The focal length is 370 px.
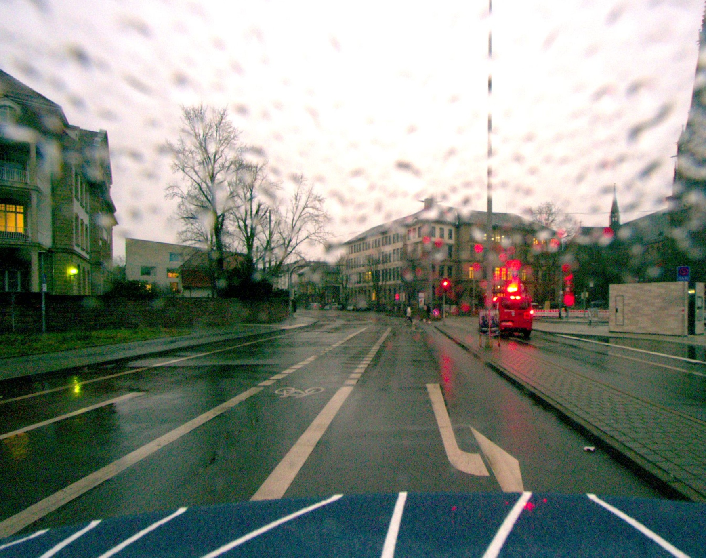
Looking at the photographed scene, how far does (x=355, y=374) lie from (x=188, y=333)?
16045 millimetres

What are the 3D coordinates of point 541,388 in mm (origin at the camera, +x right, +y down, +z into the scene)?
(3468, 1976, 6144)

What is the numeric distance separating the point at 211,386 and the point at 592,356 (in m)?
10.9

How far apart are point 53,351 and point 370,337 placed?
1243 centimetres

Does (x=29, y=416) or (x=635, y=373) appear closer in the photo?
(x=29, y=416)

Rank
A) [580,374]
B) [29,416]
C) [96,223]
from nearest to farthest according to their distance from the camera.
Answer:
[29,416] → [580,374] → [96,223]

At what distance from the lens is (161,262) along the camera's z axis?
281 feet

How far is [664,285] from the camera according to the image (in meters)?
16.9

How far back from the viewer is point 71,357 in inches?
524

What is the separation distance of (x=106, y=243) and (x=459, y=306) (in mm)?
56575

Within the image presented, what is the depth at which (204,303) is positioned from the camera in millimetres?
30899

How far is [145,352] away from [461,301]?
63154 millimetres

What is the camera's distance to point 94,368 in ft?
37.9

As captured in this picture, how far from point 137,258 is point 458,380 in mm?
88904

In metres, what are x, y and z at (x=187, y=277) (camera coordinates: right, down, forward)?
(-26.74, 0.06, 66.21)

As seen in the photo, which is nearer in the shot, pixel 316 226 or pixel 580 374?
pixel 580 374

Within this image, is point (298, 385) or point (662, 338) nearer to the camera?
point (298, 385)

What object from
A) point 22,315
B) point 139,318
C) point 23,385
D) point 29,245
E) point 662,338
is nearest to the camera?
point 23,385

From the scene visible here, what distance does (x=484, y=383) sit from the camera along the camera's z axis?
7271 mm

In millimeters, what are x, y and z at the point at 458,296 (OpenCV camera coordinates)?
(22145, 3571, 72698)

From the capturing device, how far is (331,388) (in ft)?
25.5

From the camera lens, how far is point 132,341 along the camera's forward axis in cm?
1797

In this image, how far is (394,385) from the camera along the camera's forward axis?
7.60m
